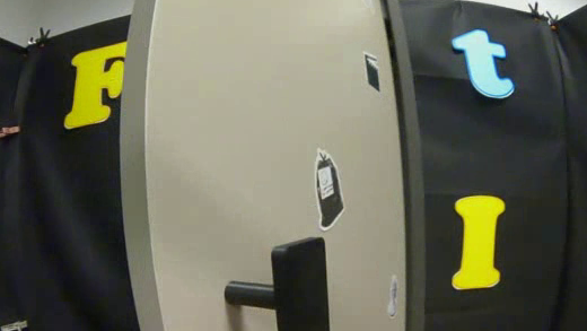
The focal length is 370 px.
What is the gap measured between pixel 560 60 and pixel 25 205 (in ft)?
5.64

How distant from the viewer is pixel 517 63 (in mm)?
936

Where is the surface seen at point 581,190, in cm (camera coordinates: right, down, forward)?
(90.2, 4.3, 87.7)

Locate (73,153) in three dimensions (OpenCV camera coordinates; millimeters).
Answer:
(-613, -64, 886)

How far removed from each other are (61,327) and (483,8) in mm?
1685

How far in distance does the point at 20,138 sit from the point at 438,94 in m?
1.20

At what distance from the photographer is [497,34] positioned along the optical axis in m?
0.95

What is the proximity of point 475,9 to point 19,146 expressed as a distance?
4.756 ft

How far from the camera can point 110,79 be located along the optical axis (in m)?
0.94

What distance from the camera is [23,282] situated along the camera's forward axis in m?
0.77

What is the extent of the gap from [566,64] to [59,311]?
70.72 inches

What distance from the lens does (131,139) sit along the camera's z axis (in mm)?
113

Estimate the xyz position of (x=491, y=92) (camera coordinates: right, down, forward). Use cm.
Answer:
(56.6, -26.5, 92.9)

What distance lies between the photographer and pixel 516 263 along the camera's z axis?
88.0 centimetres

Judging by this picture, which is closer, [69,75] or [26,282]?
[26,282]

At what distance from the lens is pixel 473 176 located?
0.92 metres

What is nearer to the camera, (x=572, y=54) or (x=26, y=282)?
(x=26, y=282)

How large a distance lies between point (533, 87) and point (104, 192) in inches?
51.07

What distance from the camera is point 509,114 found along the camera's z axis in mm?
923

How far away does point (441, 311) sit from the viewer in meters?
0.89
